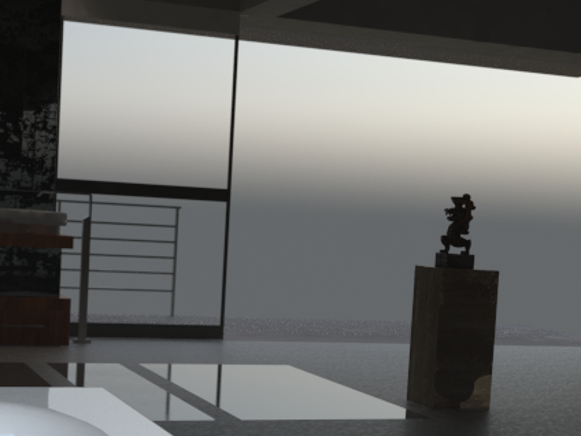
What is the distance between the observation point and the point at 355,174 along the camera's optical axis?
417cm

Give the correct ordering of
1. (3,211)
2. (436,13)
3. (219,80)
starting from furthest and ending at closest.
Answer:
(436,13) > (219,80) > (3,211)

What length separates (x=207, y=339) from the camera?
3991 mm

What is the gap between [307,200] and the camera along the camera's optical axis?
4.11 m

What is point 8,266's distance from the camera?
3756 millimetres

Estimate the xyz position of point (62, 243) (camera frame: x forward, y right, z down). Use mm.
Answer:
(3814, -715, 81)

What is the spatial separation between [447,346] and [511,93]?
3.04 feet

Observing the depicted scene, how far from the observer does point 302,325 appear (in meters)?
4.11

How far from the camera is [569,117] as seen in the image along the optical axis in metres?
4.47

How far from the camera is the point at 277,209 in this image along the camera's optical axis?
407 centimetres

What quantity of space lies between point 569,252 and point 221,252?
52.9 inches

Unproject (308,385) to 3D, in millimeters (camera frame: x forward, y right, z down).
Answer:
(4124, 63, 574)

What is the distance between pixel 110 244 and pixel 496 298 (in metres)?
1.43

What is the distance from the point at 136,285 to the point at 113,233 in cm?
18

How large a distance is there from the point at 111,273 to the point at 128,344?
24cm

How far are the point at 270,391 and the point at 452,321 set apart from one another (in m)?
0.72

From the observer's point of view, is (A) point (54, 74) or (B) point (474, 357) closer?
(A) point (54, 74)

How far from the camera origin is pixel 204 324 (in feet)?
13.1

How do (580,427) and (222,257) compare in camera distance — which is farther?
(580,427)

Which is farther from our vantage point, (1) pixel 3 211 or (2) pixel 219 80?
(2) pixel 219 80

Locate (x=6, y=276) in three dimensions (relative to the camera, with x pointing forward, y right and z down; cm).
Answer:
(375, -88, 18)

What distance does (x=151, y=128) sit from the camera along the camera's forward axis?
391cm

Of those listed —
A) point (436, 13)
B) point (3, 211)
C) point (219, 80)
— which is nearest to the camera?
point (3, 211)
